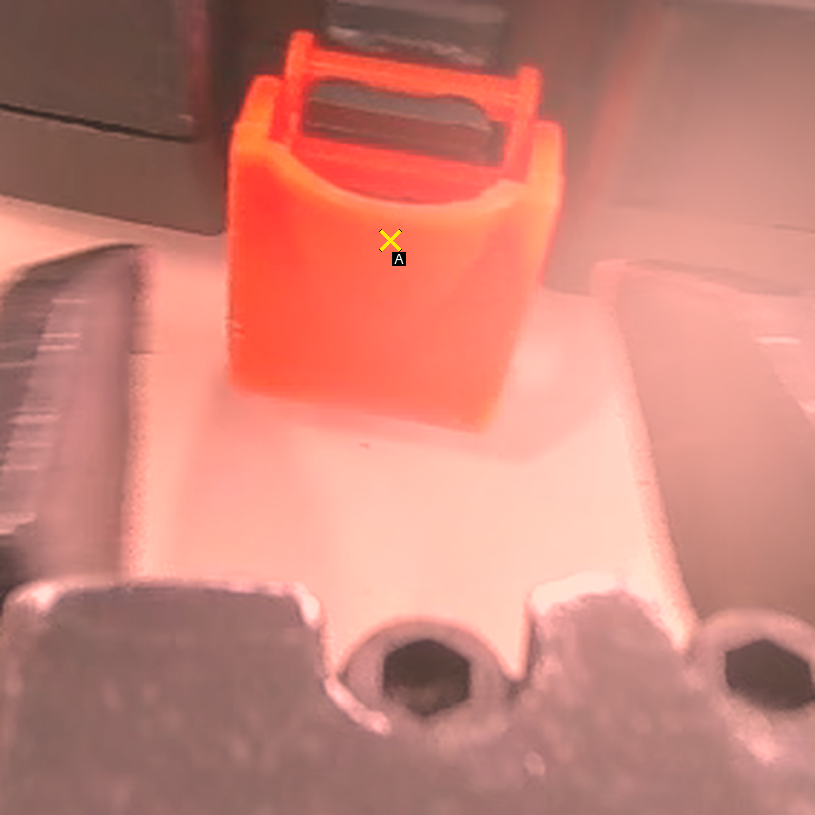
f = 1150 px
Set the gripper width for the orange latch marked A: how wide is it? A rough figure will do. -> 1 inch.
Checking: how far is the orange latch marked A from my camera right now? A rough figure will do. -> 4 inches.
